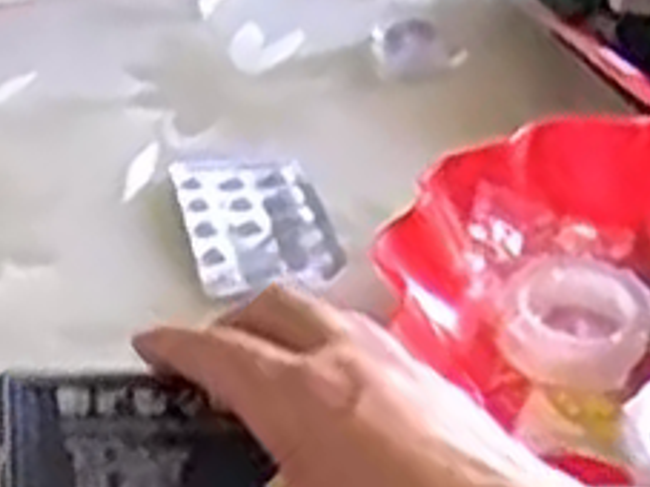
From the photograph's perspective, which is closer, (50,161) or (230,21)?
(50,161)

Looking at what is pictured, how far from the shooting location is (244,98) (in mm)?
750

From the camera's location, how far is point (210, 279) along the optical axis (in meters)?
0.66

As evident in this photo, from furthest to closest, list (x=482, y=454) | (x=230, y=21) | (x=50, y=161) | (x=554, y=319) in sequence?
1. (x=230, y=21)
2. (x=50, y=161)
3. (x=554, y=319)
4. (x=482, y=454)

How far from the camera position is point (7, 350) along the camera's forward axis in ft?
2.00

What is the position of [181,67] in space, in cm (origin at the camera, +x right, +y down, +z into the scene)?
(-6.4, -7.9, 76.2)

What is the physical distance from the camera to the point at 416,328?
58.9 centimetres

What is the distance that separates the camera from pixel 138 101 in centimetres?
74.6

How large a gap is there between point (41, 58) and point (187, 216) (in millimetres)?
133

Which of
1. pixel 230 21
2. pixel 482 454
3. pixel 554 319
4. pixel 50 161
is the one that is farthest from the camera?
pixel 230 21

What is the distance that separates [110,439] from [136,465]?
1.2 cm

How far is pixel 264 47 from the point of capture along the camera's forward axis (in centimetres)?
78.9

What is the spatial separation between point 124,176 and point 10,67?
0.303ft

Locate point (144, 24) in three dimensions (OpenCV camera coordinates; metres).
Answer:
(-0.083, -0.100, 0.781)

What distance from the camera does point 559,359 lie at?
0.60 meters

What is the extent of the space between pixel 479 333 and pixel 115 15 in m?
0.26

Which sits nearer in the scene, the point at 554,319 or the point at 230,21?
the point at 554,319

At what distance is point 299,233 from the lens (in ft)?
2.20

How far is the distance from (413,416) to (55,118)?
1.116 feet

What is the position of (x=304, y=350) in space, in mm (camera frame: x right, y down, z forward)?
(-5, 29, 462)

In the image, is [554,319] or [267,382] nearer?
[267,382]

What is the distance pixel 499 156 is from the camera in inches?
25.93

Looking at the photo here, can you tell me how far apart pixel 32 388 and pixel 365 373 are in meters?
0.10
